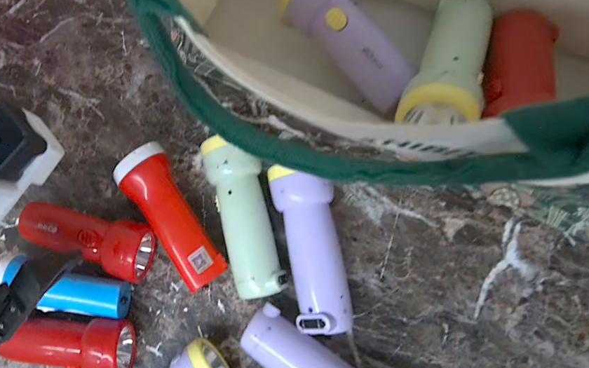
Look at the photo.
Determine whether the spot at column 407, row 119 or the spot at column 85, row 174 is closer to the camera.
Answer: The spot at column 407, row 119
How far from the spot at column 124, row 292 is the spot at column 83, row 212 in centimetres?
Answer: 7.5cm
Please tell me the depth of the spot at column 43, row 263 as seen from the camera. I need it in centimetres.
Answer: 27.5cm
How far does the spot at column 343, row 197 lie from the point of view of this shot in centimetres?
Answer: 40.1cm
